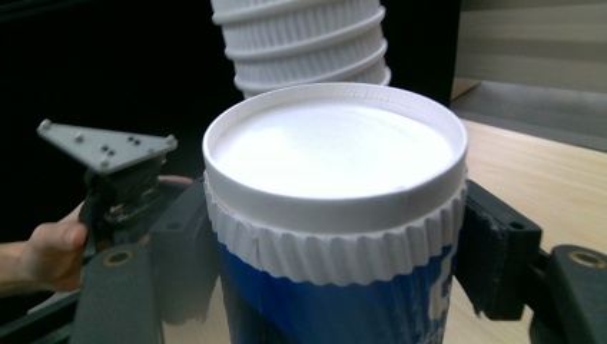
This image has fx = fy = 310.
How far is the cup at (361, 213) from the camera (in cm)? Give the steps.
Physical span ~ 5.6 cm
Endpoints: (209, 213), (463, 213)
Span in the image = 463 - 209 = 254 px
Distance = focal length * physical span / span in the image = 310 * 5.6 / 254 = 6.8 cm
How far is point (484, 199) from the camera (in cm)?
8.0
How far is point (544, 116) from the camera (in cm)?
160.7
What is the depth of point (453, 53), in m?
1.347
